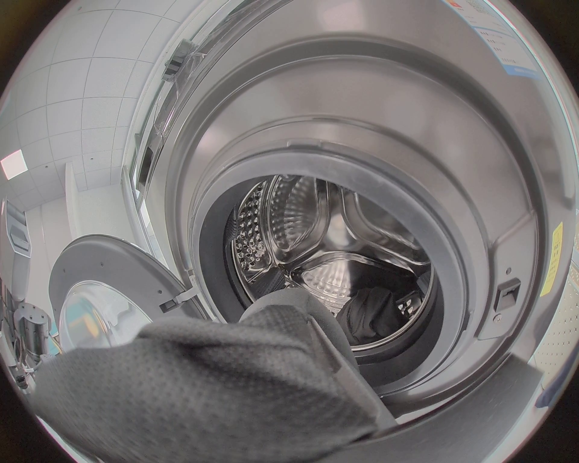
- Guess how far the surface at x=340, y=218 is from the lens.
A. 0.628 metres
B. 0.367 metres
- B. 0.367 metres
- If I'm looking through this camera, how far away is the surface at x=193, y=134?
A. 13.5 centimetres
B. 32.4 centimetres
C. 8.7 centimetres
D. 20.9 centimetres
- A. 13.5 centimetres
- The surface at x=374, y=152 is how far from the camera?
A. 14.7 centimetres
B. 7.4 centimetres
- B. 7.4 centimetres
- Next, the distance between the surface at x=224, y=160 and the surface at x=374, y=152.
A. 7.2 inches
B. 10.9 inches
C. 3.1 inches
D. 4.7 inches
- D. 4.7 inches
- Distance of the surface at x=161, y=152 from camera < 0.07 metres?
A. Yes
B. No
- B. No
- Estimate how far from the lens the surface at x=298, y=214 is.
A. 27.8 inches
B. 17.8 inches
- B. 17.8 inches
